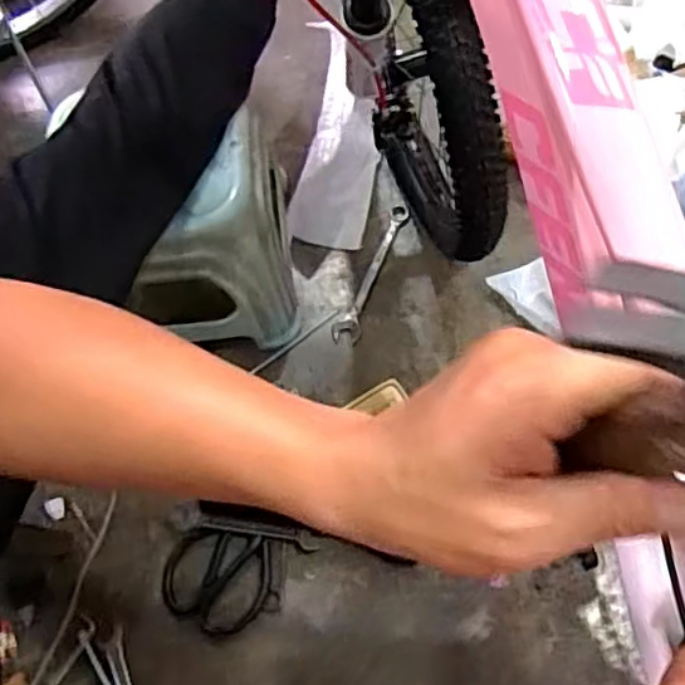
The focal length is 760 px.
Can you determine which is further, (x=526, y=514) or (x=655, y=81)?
(x=655, y=81)

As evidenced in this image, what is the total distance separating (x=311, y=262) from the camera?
0.985m

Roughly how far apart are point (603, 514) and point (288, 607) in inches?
25.12

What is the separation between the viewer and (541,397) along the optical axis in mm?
245

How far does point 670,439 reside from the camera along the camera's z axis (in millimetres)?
221

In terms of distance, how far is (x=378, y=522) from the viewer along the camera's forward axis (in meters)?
0.283

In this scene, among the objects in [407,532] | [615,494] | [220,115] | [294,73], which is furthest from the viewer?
[294,73]

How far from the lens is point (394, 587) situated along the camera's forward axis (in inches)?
32.65

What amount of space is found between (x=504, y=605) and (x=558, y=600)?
5.8 cm

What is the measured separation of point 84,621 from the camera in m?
0.827

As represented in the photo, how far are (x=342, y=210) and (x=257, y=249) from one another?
10.02 inches

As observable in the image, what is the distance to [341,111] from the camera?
3.272 feet

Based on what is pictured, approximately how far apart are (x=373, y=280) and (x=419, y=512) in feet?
2.399

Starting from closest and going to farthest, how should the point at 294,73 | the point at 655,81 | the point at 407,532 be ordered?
the point at 407,532, the point at 655,81, the point at 294,73

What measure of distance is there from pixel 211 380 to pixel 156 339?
37mm

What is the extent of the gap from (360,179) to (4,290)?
72.7 centimetres

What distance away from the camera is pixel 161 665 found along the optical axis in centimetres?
81.5

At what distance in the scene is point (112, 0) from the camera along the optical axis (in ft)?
4.017

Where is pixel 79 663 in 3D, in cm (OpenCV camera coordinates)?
(-26.6, 32.4, 81.5)

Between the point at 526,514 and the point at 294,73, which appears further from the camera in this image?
the point at 294,73

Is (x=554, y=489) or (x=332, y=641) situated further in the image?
(x=332, y=641)

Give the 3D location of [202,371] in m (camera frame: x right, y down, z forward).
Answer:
(-0.062, 0.012, 0.346)

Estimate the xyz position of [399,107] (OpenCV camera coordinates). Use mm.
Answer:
(58, -239, 752)
